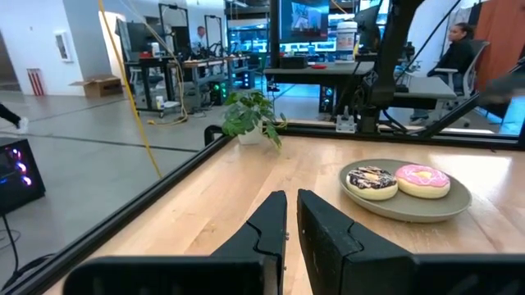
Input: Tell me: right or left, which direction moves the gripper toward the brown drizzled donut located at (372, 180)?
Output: right
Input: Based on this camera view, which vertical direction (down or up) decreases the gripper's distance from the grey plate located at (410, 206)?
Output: down
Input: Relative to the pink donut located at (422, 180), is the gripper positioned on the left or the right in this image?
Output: left
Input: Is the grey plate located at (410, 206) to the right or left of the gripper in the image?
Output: right
